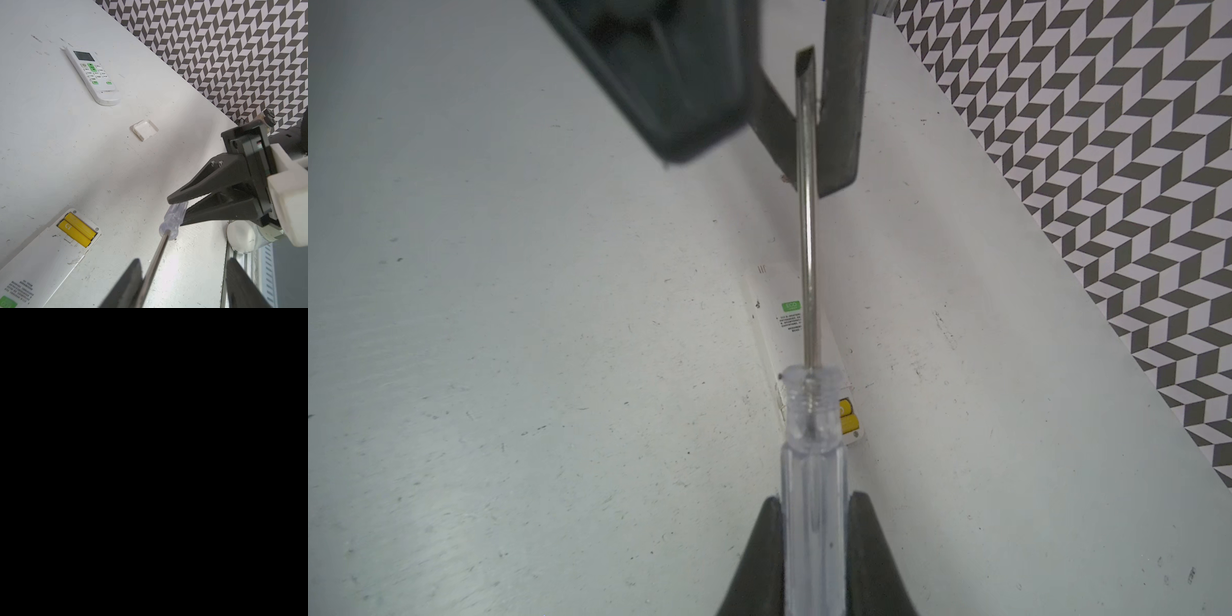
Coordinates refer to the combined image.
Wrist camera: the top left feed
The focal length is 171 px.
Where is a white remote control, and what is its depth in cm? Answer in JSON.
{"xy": [35, 266], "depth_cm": 19.5}
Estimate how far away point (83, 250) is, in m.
0.225
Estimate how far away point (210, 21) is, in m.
0.551
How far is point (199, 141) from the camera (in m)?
0.486
